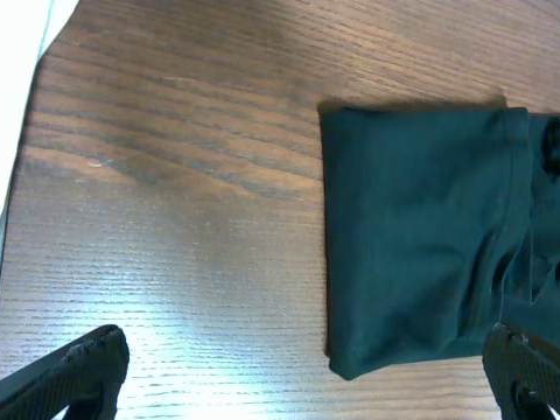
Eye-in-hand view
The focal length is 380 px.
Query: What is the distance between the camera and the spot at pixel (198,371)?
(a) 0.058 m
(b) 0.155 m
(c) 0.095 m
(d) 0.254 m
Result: d
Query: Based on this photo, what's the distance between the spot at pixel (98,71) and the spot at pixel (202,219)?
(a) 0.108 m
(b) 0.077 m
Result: a
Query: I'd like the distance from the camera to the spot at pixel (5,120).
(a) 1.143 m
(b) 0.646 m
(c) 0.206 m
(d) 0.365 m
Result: c
